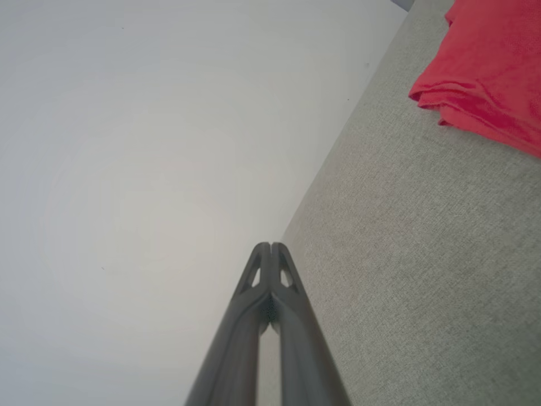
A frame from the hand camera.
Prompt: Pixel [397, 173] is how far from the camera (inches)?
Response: Approximately 8.9 in.

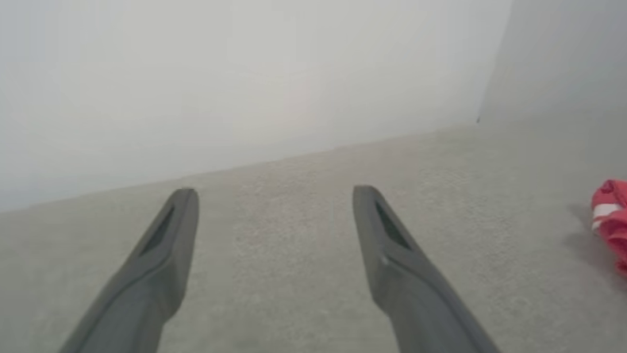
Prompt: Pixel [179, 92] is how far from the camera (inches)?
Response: Approximately 16.2 in.

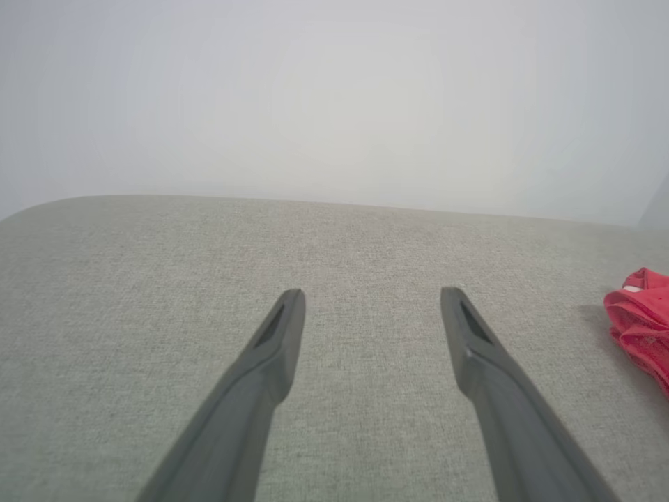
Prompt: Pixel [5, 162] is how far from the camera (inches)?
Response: Approximately 20.0 in.

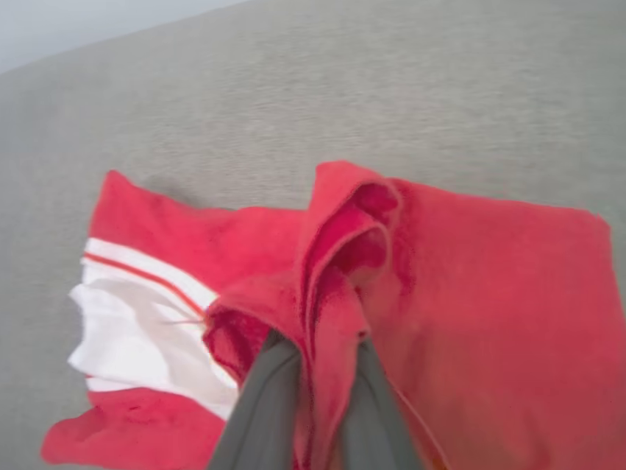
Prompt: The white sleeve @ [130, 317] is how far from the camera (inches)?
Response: Approximately 7.5 in.

